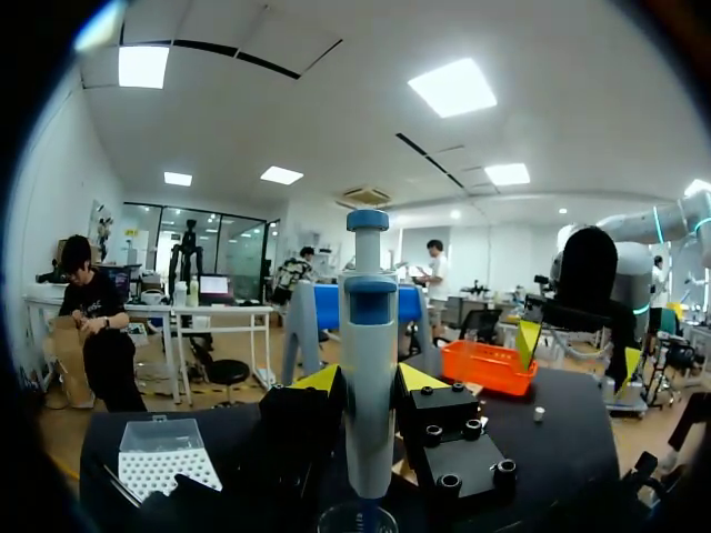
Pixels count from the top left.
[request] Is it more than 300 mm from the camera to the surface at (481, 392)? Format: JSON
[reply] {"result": true}
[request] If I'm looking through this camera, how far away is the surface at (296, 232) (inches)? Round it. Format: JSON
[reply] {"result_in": 190}
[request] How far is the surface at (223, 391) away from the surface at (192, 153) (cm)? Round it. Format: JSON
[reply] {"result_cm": 321}
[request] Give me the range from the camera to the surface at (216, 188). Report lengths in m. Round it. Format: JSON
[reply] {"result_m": 3.84}
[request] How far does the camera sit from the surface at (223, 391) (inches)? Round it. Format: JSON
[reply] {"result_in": 61}
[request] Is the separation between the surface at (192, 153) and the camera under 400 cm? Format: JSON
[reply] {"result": true}
